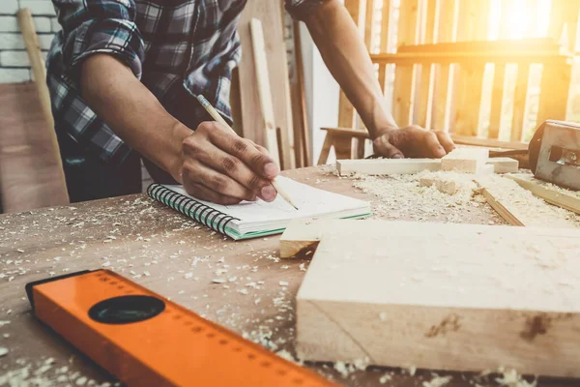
The 3D distance between the surface at column 507, row 320 and the pencil at column 227, row 126 comes to three hundred ninety-seven millimetres.
Along the camera's viewing axis, the pencil at column 227, row 126 is seven hundred thirty-four millimetres out.
Of the spiral notebook and the surface at column 355, row 296, the camera is closer to the surface at column 355, row 296.
When the surface at column 493, row 312 and the surface at column 166, row 150 are compared by camera distance, the farther is the surface at column 166, row 150.
